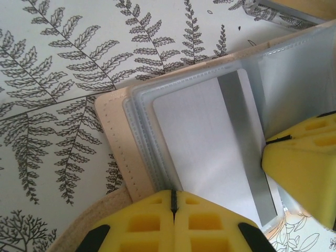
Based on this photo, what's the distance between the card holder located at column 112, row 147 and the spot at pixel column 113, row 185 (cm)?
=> 1.8
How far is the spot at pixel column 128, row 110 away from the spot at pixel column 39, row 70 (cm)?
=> 3.9
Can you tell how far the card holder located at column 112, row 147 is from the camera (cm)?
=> 8.8
